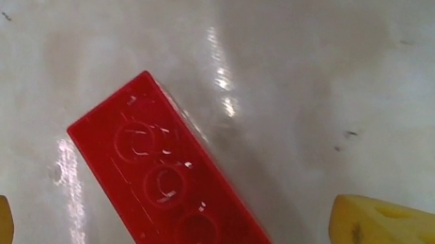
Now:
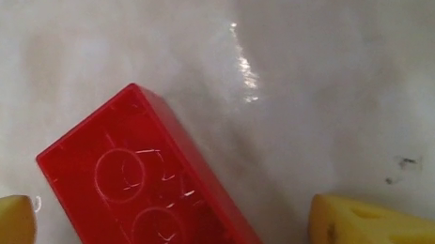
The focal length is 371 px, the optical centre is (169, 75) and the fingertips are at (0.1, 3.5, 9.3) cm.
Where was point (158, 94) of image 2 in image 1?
[161, 82]
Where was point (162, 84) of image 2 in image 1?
[162, 75]
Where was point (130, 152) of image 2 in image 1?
[144, 124]
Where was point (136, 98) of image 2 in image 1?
[148, 82]
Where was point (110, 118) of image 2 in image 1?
[126, 98]
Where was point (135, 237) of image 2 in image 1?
[146, 188]
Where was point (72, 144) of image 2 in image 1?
[96, 117]
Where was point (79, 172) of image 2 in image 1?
[101, 140]
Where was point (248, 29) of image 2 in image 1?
[232, 33]
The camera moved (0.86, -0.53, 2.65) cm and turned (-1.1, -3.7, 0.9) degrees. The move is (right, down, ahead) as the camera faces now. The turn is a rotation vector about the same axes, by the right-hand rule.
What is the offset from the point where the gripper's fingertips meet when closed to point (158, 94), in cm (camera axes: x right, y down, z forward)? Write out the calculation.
Same point in image 1: (161, 82)
Lens distortion: small
With the camera's turn undone = (161, 82) rotated by (1.1, 3.7, -0.9) degrees = (185, 75)
Parallax in x = 185 - 158 = 27 px
Pixels from centre = 185 - 169 = 16 px
Depth = (focal length × move right - pixels from centre × move ahead) / parallax = (371 × 0.86 - 16 × 2.65) / 27 = (319.06 - 42.4) / 27 = 276.66 / 27 = 10.2 cm
Right of the camera = (x - centre x) × depth / focal length = (158 - 169) × 10.2 / 371 = -0.3 cm
Down from the camera = (y - centre y) × depth / focal length = (94 - 75) × 10.2 / 371 = 0.5 cm
Offset = (right, down, depth) - fingertips = (-0.3, 0.5, 10.2) - (0.1, 3.5, 9.3) = (-0.4, -3.0, 0.9) cm
Between the fingers? no
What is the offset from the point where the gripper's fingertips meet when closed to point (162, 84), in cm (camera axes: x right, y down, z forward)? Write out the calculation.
Same point in image 1: (162, 75)
Lens distortion: small
With the camera's turn undone = (162, 75) rotated by (1.1, 3.7, -0.9) degrees = (186, 68)
Parallax in x = 186 - 162 = 24 px
Pixels from centre = 186 - 169 = 17 px
Depth = (focal length × move right - pixels from centre × move ahead) / parallax = (371 × 0.86 - 17 × 2.65) / 24 = (319.06 - 45.05) / 24 = 274.01 / 24 = 11.4 cm
Right of the camera = (x - centre x) × depth / focal length = (162 - 169) × 11.4 / 371 = -0.2 cm
Down from the camera = (y - centre y) × depth / focal length = (84 - 75) × 11.4 / 371 = 0.3 cm
Offset = (right, down, depth) - fingertips = (-0.2, 0.3, 11.4) - (0.1, 3.5, 9.3) = (-0.3, -3.2, 2.1) cm
Between the fingers? no
